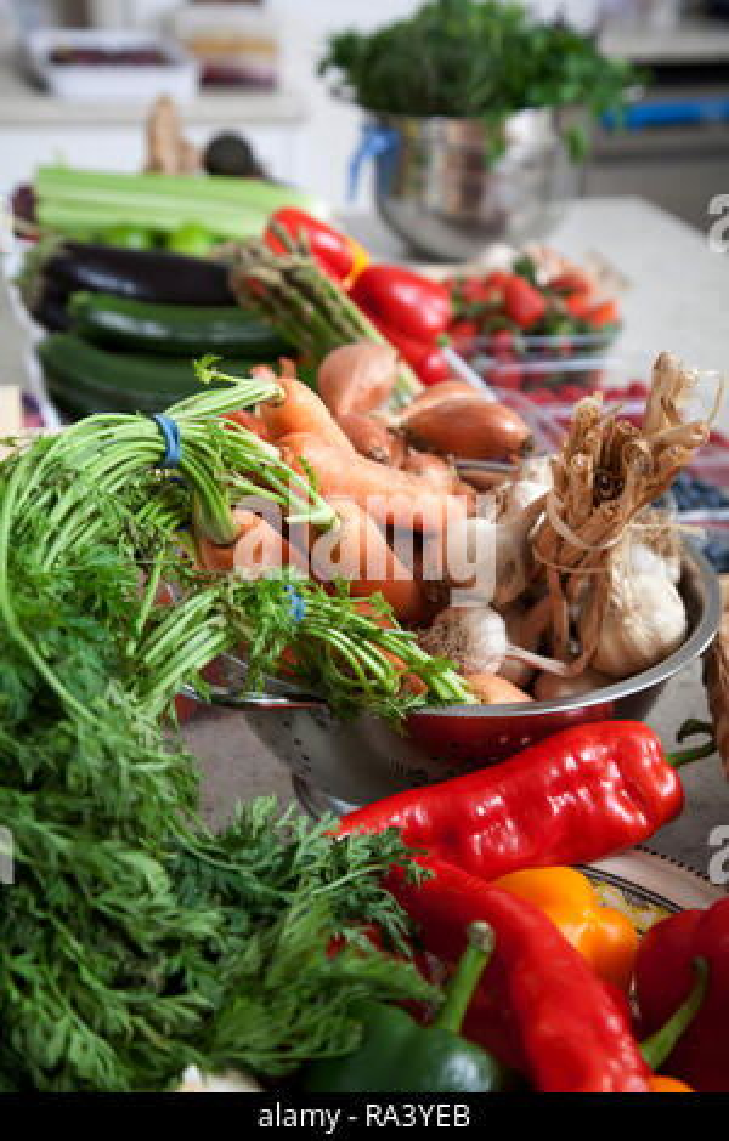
From where the picture was taken, the green zucchini at column 117, row 377 is about 1.38 m away.
From where the picture was taken, the red chili pepper at column 540, row 802 is about 0.89 m away.
From where the picture was taken, the stainless steel bowl at column 467, row 180 is about 1.77 m away.
Edge to edge, the red chili pepper at column 540, row 802 spans 0.06 m.
The width of the green zucchini at column 117, row 377 is 0.04 m.
Measured along its longest side, the stainless steel bowl at column 467, row 180 is about 0.20 m.
A string stretched from the red chili pepper at column 540, row 802 to the stainless steel bowl at column 467, row 180 would measure 1.00 m.
